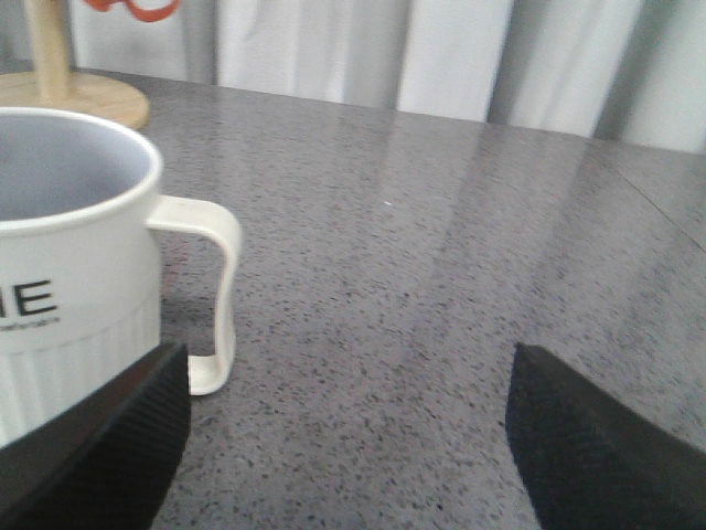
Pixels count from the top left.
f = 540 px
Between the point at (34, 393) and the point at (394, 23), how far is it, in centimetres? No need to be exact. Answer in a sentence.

The real-world distance between the point at (394, 23) and the point at (34, 393) is approximately 48 centimeters.

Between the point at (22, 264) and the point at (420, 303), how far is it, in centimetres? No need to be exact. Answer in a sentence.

The real-world distance between the point at (420, 303) and the point at (22, 264) is approximately 20 centimeters.

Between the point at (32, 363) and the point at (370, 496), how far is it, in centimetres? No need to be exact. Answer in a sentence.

The real-world distance between the point at (370, 496) and the point at (32, 363) is approximately 12 centimeters.

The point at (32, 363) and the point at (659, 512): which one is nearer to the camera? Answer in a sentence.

Comparing how far the point at (32, 363) and the point at (659, 512) are from the camera, the nearer is the point at (659, 512).

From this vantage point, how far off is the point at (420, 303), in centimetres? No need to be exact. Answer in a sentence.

Looking through the camera, the point at (420, 303) is about 29 centimeters away.

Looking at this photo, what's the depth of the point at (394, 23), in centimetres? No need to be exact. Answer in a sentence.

From where the picture was taken, the point at (394, 23) is about 54 centimeters away.

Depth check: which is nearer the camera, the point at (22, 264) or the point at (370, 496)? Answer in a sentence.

Looking at the point at (22, 264) and the point at (370, 496), what sits nearer the lens is the point at (22, 264).

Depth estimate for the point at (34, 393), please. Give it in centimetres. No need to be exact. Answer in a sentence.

Looking through the camera, the point at (34, 393) is about 16 centimeters away.

